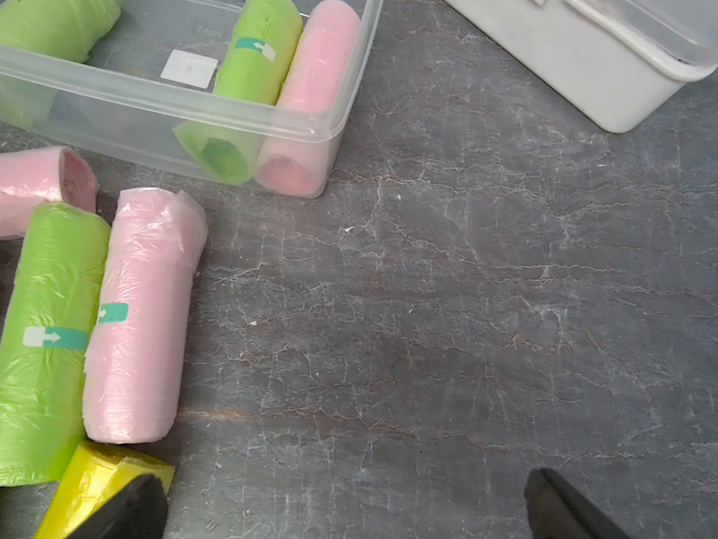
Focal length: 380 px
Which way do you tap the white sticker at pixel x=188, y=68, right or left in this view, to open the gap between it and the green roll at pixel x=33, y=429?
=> Right.
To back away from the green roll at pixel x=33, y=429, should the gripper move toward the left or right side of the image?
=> Right.
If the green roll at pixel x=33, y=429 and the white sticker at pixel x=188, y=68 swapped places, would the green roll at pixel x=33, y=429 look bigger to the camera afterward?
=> No.
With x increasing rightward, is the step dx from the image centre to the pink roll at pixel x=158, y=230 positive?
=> No.
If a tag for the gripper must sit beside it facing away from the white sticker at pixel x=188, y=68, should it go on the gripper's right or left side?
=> Right.
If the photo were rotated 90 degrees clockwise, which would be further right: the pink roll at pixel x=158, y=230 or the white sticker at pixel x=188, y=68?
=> The white sticker.
